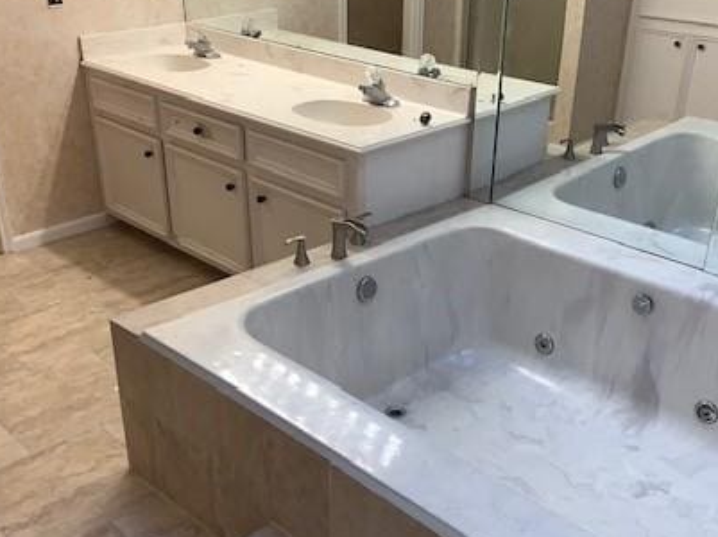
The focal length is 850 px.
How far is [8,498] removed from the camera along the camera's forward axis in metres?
2.26

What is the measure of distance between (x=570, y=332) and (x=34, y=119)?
8.05 ft

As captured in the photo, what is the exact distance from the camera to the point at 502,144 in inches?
118

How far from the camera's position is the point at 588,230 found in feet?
8.74

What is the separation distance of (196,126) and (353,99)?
0.62 m

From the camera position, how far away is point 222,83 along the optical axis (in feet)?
11.3

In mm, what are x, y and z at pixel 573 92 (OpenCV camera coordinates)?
(757, -619, 3001)

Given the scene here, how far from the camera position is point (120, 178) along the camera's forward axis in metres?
3.80

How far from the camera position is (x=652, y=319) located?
2357mm

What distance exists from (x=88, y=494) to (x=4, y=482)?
0.83ft

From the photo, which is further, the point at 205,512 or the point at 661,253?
the point at 661,253

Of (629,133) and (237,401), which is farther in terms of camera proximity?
(629,133)

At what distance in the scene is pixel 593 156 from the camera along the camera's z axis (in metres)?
3.00

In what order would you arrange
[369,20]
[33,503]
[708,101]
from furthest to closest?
[369,20], [708,101], [33,503]

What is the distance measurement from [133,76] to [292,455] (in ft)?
7.49

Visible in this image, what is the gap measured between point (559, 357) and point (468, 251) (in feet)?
1.43

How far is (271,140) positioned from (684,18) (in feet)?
4.64

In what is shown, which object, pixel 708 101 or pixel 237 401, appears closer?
pixel 237 401

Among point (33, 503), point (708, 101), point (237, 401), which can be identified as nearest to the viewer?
point (237, 401)

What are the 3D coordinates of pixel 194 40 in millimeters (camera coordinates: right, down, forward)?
(-736, -1019, 3869)

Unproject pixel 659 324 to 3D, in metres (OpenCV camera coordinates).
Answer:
(0.84, 0.16, 2.34)

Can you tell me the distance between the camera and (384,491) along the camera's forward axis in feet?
5.07

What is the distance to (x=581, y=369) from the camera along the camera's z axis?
8.32 feet
